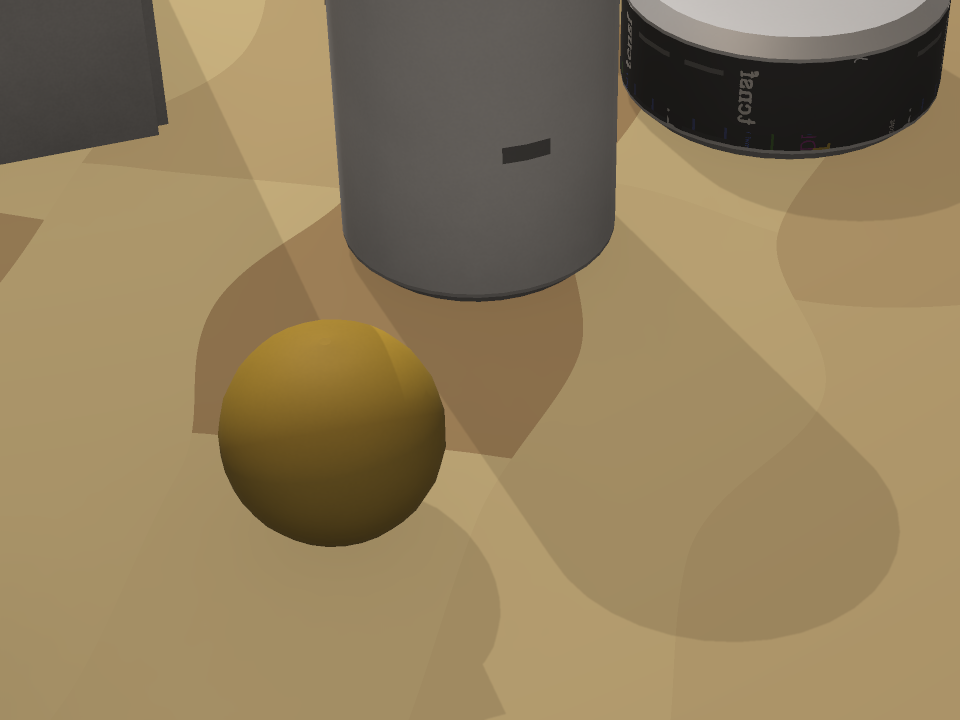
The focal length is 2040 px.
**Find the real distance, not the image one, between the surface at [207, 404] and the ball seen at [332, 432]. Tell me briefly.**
Somewhere around 7.4 centimetres.

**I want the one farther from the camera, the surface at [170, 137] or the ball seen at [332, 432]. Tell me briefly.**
The surface at [170, 137].

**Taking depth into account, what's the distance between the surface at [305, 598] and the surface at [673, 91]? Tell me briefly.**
18.7 centimetres or so.

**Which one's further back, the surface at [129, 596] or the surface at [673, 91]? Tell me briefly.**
I think the surface at [673, 91].

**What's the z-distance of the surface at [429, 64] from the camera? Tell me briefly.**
I'd say 43.3 centimetres.

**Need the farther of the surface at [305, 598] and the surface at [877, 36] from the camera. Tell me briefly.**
The surface at [877, 36] is the more distant one.

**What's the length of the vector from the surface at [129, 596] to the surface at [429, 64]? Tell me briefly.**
That's roughly 12.8 centimetres.

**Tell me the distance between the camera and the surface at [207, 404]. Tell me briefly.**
44.6 centimetres or so.

